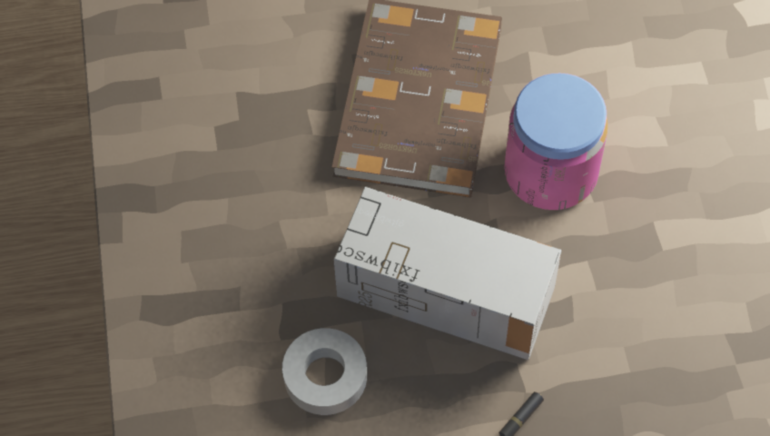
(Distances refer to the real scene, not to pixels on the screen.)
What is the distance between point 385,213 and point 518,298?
12.4 centimetres

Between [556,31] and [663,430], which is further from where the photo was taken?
[556,31]

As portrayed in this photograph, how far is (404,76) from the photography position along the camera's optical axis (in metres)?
1.45

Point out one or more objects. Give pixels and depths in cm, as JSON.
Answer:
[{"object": "battery", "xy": [521, 415], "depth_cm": 131.7}]

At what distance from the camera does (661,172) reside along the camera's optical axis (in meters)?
1.43

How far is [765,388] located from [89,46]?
0.64 metres

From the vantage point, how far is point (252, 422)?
132.8 centimetres

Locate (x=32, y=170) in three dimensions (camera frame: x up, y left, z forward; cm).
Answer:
(7.0, 52.0, 252.1)

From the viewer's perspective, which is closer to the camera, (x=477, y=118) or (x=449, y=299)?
(x=449, y=299)

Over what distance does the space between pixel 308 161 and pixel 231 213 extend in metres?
0.08

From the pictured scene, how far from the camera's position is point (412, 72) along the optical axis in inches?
57.21

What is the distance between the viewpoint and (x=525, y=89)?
1.35m

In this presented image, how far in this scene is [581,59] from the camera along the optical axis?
1477mm

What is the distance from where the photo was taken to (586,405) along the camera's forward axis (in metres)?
1.33

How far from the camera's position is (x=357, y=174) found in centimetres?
142.1

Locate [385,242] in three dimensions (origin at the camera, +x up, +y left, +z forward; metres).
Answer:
(-0.019, 0.000, 1.321)

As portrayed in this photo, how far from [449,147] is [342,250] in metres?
0.16

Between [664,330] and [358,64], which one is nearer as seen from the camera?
[664,330]
